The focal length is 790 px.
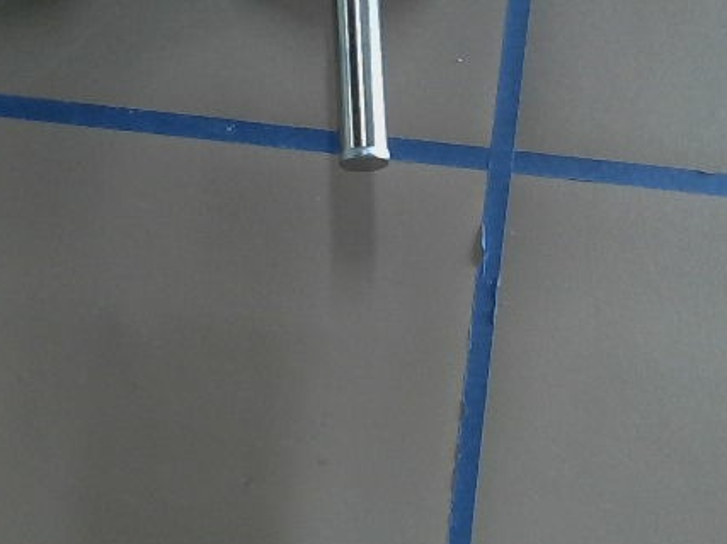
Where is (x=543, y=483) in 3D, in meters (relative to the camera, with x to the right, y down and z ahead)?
(0.077, 0.091, 0.335)

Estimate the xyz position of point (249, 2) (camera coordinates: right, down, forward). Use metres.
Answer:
(-0.050, -0.117, 0.346)

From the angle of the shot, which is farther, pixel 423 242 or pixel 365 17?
pixel 423 242

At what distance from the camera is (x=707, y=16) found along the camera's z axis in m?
0.35

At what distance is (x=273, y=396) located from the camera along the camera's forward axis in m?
0.34

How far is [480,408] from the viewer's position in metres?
0.34

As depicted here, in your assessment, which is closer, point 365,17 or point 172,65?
point 365,17

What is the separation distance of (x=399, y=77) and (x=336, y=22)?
0.177 ft

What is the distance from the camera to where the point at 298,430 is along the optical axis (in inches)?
13.23

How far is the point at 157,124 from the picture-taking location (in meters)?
0.34

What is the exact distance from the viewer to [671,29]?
0.35 m

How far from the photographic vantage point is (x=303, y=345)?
1.109ft

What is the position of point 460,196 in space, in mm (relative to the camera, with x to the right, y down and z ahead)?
(42, -33, 342)

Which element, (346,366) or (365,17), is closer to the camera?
(365,17)

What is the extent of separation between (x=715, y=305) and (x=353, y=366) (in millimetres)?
159

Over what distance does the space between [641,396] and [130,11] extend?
0.28 m

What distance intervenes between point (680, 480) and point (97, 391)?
253 mm

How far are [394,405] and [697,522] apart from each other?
0.14 meters

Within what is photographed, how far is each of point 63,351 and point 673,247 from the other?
26.7cm

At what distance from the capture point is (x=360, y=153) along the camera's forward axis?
283mm

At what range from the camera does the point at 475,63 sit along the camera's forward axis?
0.34 m
